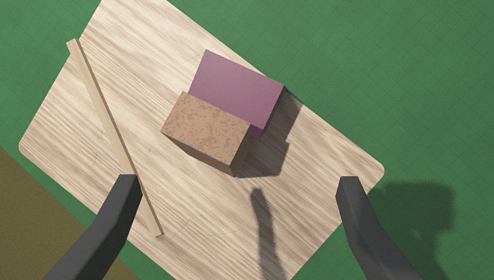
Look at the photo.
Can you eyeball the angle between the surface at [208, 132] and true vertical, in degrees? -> 69 deg
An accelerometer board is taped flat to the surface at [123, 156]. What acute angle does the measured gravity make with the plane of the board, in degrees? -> 89 deg
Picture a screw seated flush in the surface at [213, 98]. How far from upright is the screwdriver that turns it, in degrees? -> 0 deg
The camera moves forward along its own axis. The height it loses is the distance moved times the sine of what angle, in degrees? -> 78 deg
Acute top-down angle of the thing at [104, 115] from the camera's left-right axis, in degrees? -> 67 deg
